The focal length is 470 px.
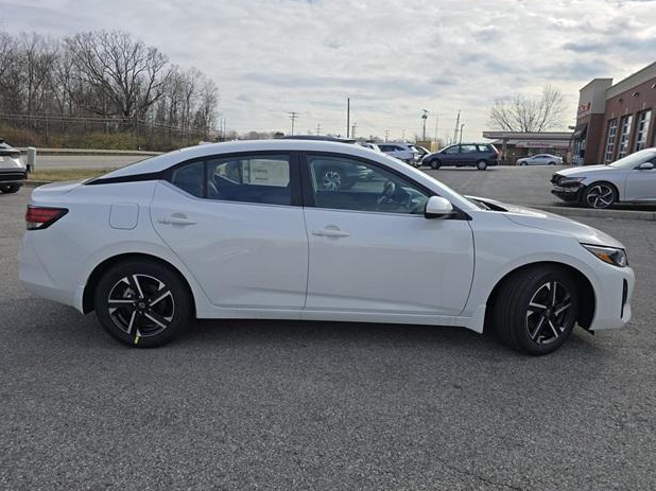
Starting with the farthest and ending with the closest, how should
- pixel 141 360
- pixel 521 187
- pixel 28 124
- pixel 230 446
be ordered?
pixel 28 124
pixel 521 187
pixel 141 360
pixel 230 446

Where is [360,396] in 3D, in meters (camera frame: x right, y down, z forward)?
(0.20, 0.95, 2.96)

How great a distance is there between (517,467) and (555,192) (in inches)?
427

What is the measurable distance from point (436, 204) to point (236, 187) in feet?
4.94

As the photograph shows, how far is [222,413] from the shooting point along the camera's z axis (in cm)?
275

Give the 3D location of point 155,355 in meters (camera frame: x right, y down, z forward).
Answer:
(-1.27, 0.82, 3.45)

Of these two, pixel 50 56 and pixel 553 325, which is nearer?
pixel 553 325

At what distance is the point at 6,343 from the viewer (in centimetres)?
362

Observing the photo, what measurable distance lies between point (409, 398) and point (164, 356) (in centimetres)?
179

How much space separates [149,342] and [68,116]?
210 ft

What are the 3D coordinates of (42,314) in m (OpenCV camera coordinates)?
(-2.59, 0.63, 4.23)

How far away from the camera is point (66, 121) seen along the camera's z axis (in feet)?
173

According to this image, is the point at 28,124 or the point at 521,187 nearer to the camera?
the point at 521,187

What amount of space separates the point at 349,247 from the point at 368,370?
88 centimetres

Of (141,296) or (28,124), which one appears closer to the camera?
(141,296)

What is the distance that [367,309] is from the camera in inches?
139

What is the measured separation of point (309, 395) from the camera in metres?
2.96

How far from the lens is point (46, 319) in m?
4.11

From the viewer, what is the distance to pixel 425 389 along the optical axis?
306 centimetres

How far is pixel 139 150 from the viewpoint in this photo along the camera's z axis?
57.6m

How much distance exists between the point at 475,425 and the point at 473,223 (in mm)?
1450

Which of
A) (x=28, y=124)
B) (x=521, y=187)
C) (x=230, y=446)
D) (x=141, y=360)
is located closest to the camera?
(x=230, y=446)

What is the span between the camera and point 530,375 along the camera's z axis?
10.7ft
